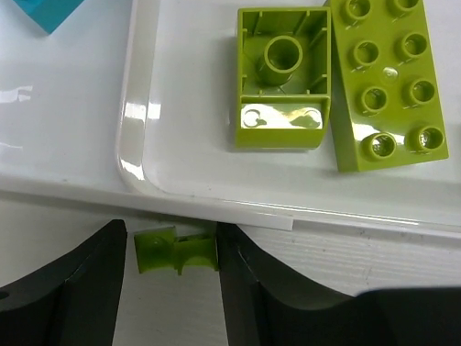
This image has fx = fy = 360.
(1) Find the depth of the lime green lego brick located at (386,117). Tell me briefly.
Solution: Somewhere near 4.9 inches.
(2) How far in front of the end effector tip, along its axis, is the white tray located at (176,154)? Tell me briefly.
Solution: Approximately 0.9 inches.
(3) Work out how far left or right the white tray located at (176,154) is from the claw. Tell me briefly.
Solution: About 0.1 inches right, I think.
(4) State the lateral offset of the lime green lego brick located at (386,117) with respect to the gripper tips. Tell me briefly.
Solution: Something like 3.0 inches right.
